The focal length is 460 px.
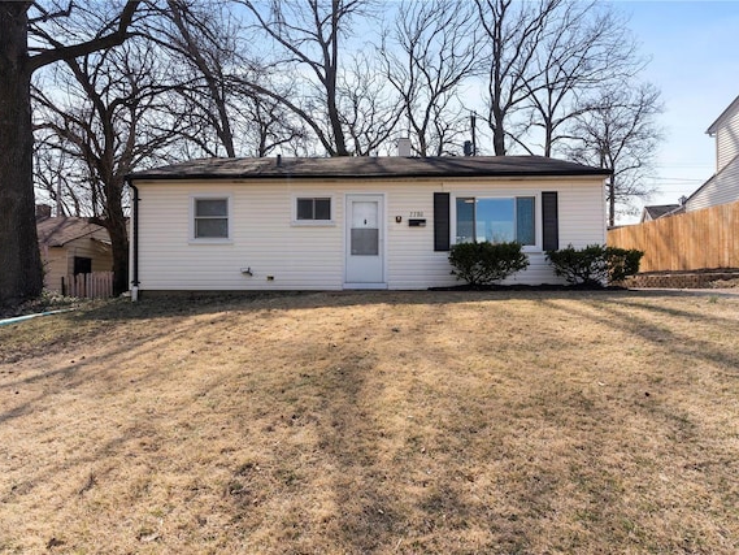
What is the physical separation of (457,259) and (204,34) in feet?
26.2

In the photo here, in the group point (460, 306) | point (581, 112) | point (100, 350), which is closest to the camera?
point (100, 350)

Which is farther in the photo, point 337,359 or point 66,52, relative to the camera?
point 66,52

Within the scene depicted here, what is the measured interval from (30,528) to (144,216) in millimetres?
9392

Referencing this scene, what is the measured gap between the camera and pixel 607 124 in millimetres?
31129

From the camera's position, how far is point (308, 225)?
36.0ft

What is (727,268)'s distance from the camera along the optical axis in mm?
13558

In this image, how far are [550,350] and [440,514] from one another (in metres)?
3.07

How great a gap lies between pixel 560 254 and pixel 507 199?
5.81 feet

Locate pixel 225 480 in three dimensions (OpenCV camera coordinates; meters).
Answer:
(-0.96, 1.35, 3.06)

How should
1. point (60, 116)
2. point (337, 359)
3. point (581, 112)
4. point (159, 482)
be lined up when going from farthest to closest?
point (581, 112), point (60, 116), point (337, 359), point (159, 482)

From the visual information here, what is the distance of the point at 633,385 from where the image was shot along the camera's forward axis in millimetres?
4208

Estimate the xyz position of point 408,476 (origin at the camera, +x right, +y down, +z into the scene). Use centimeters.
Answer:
(25, 130, 303)

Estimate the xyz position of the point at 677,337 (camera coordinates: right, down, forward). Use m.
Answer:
(3.62, 0.70, 5.47)

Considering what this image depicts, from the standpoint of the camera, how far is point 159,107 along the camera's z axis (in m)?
15.4

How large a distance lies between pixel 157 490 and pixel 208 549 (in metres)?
0.71

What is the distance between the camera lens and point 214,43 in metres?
11.0

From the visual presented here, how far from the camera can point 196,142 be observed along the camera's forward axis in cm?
1759

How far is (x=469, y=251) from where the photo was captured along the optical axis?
33.7 feet

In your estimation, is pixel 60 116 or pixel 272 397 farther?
pixel 60 116

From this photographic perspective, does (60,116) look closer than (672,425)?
No

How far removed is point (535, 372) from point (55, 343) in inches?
271

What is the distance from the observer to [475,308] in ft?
25.2
